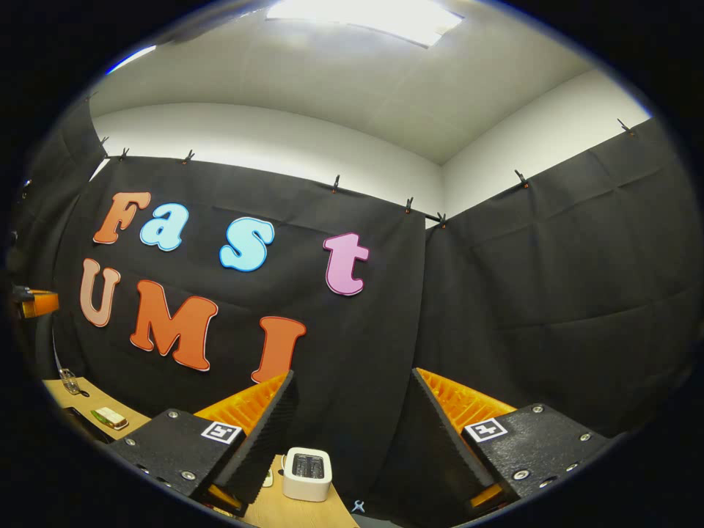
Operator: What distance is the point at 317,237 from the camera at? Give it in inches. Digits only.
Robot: 33.5
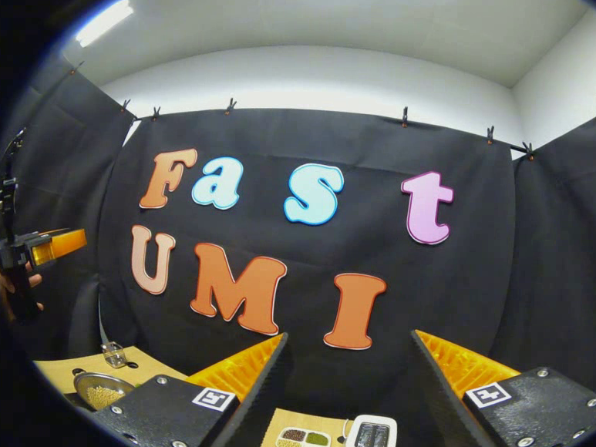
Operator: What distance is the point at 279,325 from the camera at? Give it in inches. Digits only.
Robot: 24.7
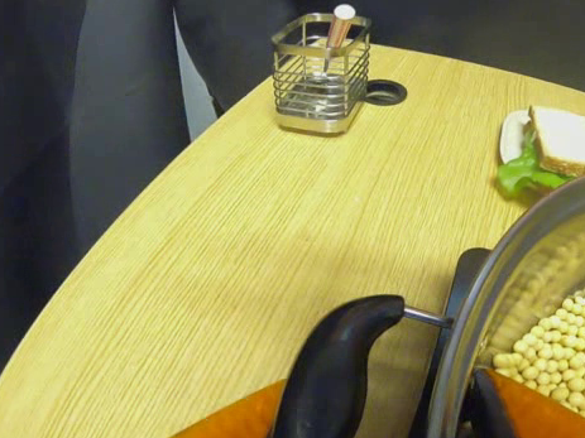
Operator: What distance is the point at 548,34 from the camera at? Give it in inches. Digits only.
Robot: 13.4
